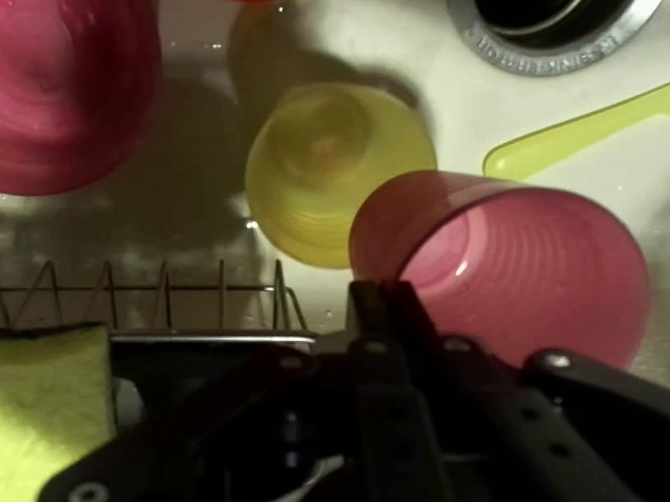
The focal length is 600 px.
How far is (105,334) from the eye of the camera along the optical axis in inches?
6.74

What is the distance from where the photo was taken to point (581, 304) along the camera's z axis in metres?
0.200

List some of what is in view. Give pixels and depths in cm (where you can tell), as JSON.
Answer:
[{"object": "drain", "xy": [549, 60], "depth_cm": 32.3}, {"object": "yellow-green knife", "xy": [625, 116], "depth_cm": 33.9}, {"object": "pink bowl", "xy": [1, 125], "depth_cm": 27.8}, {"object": "wire basket", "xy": [213, 337]}]

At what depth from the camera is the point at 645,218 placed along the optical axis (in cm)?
36.4

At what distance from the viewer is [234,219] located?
323mm

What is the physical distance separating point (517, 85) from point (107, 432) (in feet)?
0.855

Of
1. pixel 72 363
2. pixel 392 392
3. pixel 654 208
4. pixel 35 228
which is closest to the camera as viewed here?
pixel 392 392

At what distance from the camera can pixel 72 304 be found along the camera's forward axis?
315mm

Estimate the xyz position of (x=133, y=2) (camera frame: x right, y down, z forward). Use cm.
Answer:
(-9.1, -11.3, 26.7)

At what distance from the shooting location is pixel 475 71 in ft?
1.046

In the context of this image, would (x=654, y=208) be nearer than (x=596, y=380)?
No

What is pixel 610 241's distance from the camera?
185 mm

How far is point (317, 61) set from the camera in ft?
0.990

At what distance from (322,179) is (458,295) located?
0.380 ft

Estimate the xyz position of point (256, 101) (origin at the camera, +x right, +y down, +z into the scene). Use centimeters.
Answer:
(-4.0, -7.5, 30.3)

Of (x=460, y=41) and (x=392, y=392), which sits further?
(x=460, y=41)

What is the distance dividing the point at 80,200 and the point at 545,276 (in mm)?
225

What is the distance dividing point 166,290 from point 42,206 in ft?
0.253
